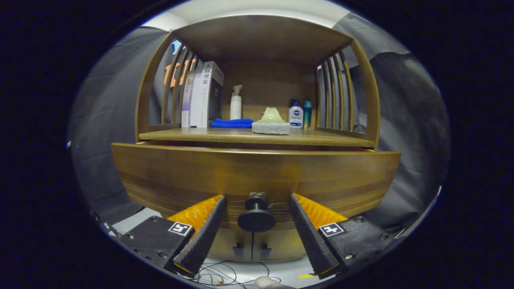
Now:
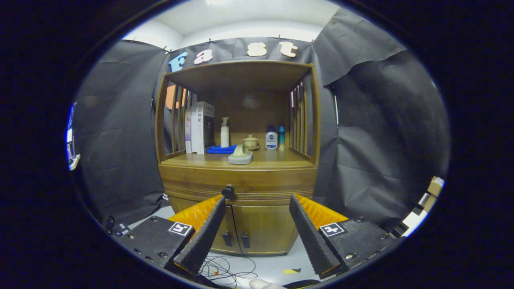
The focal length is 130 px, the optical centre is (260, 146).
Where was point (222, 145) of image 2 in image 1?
[232, 118]
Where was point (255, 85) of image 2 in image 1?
[279, 51]
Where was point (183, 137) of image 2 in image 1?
[180, 107]
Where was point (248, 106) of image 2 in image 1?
[266, 76]
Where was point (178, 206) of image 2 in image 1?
[165, 207]
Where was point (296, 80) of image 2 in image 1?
[330, 51]
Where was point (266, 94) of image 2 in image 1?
[289, 65]
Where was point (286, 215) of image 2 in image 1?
hidden
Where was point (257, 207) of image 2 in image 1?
hidden
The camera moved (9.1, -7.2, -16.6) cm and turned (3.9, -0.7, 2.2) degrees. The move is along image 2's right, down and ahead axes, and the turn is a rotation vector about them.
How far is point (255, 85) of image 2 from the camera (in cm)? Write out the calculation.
Match in image 1: (279, 51)
Lens distortion: too large to triangulate
Depth: about 57.3 cm
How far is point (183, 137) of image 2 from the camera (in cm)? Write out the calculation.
Match in image 1: (180, 107)
Lens distortion: too large to triangulate
Depth: about 53.6 cm
